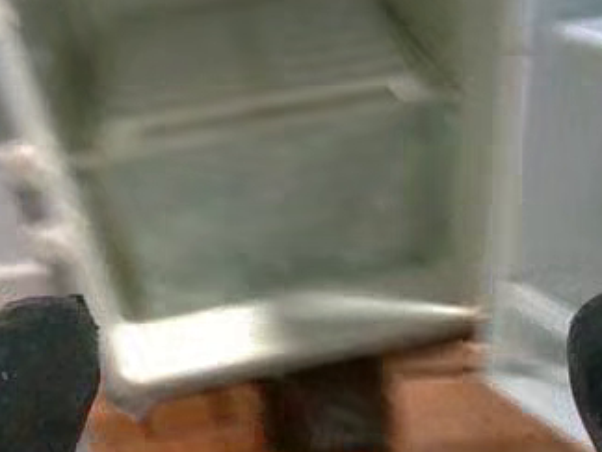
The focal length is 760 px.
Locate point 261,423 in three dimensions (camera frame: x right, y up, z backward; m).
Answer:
(-0.047, -0.230, -0.869)

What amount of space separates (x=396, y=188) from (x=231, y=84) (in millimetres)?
210

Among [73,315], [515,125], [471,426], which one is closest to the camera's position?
[73,315]

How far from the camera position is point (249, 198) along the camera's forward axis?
0.804m

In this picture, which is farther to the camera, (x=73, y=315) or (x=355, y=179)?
(x=355, y=179)

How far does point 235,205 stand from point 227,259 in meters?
0.065

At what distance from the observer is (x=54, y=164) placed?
2.054 ft

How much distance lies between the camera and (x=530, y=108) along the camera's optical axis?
51.1cm

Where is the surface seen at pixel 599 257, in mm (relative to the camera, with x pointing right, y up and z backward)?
(227, -25, -580)

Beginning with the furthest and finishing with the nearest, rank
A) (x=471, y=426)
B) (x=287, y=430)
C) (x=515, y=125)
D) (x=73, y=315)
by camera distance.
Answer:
(x=287, y=430) > (x=471, y=426) > (x=515, y=125) > (x=73, y=315)

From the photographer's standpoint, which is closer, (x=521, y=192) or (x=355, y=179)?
(x=521, y=192)

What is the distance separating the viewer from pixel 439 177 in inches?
32.82

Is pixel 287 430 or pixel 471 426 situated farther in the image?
pixel 287 430

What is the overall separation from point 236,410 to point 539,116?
0.497 metres

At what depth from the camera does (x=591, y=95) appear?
0.495m

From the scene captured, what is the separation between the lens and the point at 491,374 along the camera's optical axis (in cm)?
70.1

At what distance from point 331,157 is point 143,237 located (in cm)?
21.3

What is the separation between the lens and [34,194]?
606mm

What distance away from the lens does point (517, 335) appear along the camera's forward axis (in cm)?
63.3

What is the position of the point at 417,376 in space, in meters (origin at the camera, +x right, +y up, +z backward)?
(0.127, -0.166, -0.826)

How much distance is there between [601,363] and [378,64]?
730 mm

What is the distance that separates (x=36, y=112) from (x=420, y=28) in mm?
428

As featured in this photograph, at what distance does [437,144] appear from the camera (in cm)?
81.2
